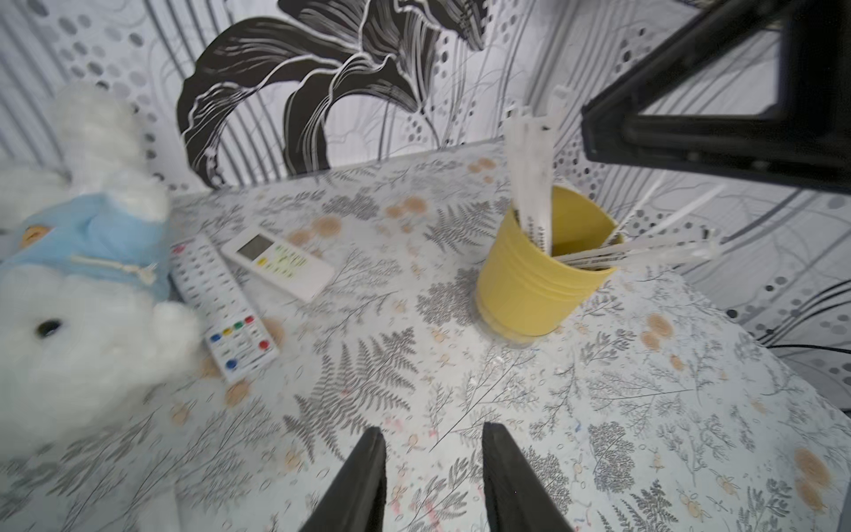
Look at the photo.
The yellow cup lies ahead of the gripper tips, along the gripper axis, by 185 millimeters.
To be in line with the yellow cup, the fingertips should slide 95 millimeters to the right.
